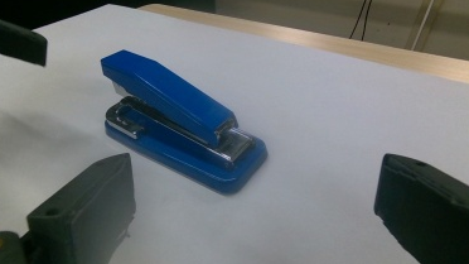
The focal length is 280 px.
1. Measure the width of the blue stapler from the image. Report lengths in centimetres. Digits only.
5.8
2. how far away is the blue stapler from the camera in this shot
Report lengths in centimetres. Digits only.
19.7
